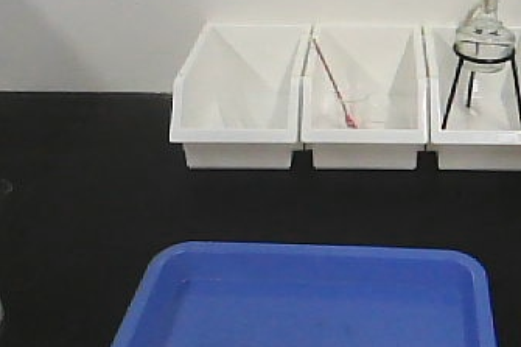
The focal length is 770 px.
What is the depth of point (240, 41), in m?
1.10
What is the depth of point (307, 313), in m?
0.74
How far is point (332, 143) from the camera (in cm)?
93.7
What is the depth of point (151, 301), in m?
0.72
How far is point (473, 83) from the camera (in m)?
1.12
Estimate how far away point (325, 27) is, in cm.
110.1
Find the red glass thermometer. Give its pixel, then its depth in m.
(350, 120), 1.039 m
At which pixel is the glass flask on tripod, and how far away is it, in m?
(486, 42), 1.005 m
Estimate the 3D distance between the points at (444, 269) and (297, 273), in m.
0.15
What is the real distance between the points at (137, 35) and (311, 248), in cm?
49.9
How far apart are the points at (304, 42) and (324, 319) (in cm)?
45.5
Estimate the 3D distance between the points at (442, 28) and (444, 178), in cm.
24.4
